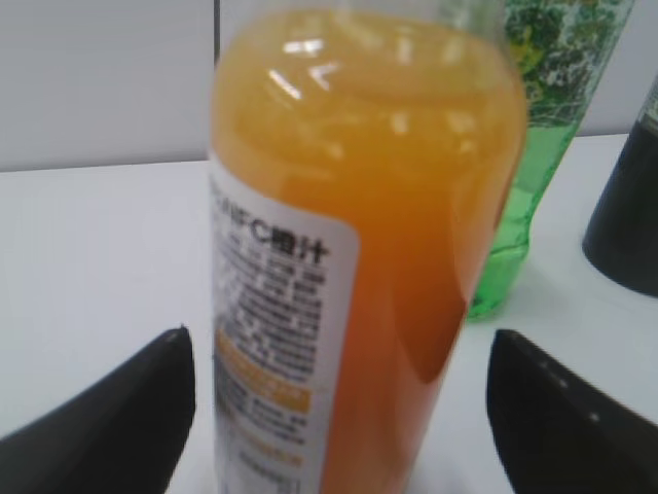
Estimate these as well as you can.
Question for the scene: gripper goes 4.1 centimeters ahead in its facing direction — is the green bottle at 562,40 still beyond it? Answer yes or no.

yes

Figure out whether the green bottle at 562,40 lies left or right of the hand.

right

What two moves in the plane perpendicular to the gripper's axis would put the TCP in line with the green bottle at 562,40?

6.7 centimeters to the right and 7.3 centimeters up

